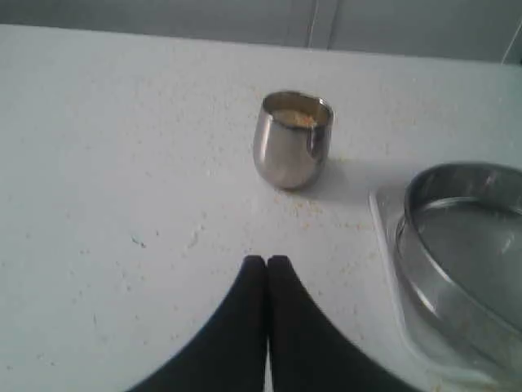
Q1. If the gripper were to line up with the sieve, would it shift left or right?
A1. right

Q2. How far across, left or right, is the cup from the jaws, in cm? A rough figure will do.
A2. right by 3 centimetres

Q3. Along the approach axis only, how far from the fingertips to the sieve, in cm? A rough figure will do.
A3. 20 centimetres

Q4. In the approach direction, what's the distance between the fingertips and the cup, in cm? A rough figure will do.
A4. 24 centimetres

